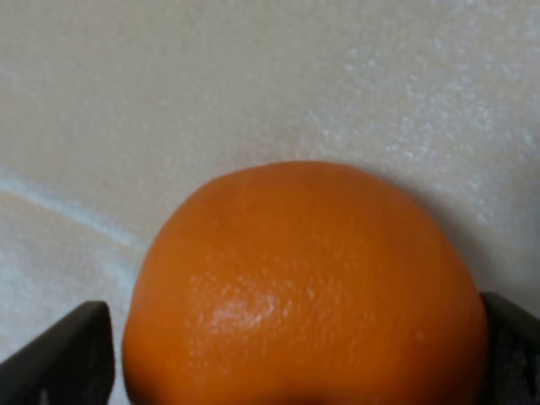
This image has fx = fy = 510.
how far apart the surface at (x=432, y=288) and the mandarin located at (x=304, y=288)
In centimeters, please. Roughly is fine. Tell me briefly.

2 cm

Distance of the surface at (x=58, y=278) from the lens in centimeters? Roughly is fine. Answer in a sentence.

I'd say 14 cm.

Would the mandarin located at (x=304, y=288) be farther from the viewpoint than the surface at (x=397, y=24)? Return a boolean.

false

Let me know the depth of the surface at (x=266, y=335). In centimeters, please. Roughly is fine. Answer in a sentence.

It's 8 cm away.

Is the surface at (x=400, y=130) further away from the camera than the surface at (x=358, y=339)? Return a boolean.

true

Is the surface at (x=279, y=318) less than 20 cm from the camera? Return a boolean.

true

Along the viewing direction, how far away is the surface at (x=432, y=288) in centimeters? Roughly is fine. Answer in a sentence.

That's 9 cm.

